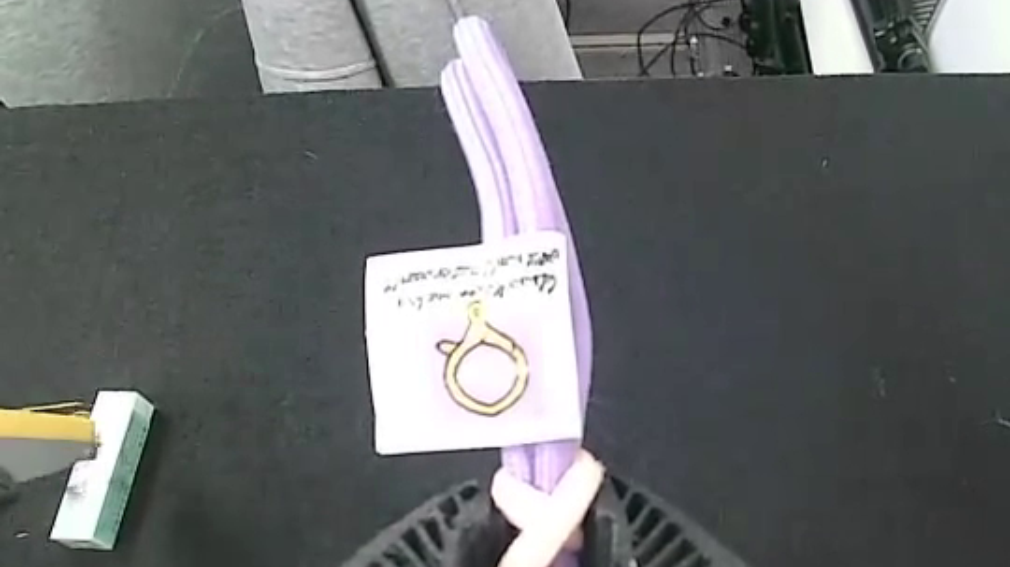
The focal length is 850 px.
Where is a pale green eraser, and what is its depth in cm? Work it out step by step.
Pixel: (88, 517)
Edges: (79, 547), (131, 391)
Size in pixels = √((131 - 79)² + (547 - 391)²) = 164 px
Real size ≈ 6.2 cm
Depth = focal length · real size / size in pixels = 850 · 6.2 / 164 = 32.1 cm
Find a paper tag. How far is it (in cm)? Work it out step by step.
Pixel: (472, 356)
Edges: (367, 352), (572, 335)
Size in pixels = √((572 - 367)² + (352 - 335)²) = 206 px
Real size ≈ 3.3 cm
Depth = focal length · real size / size in pixels = 850 · 3.3 / 206 = 13.6 cm
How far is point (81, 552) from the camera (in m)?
0.335
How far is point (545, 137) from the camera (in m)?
0.398
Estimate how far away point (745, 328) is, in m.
0.356
